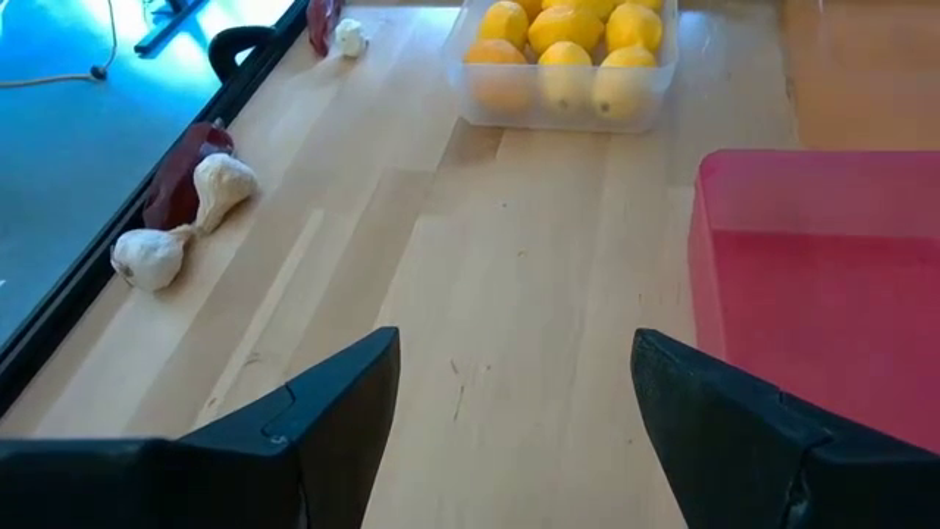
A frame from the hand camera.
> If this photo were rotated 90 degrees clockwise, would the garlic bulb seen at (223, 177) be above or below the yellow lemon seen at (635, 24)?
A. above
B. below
A. above
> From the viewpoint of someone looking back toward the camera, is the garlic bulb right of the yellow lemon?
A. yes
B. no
A. yes
